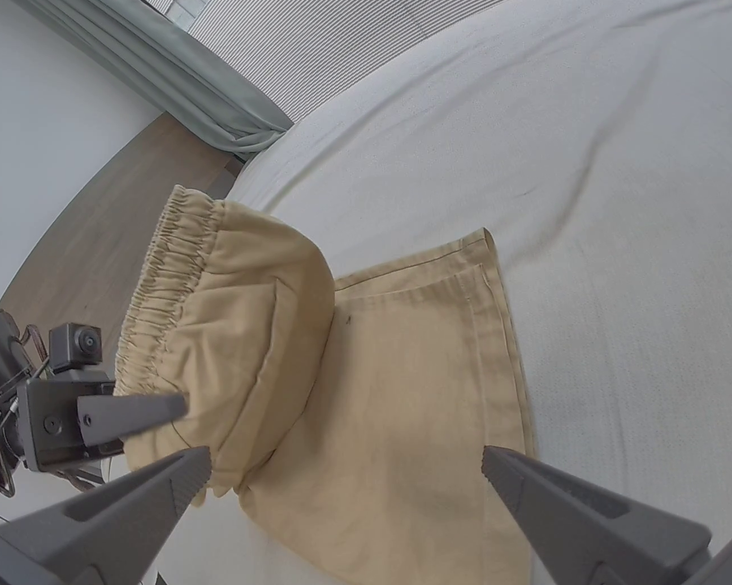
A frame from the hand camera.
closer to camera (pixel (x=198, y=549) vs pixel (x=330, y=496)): Pixel (x=330, y=496).
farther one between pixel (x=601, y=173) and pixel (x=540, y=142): Pixel (x=540, y=142).
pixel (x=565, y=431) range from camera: 14 cm.
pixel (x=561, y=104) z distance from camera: 27 cm.
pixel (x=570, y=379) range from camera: 15 cm.
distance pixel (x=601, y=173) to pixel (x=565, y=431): 20 cm.
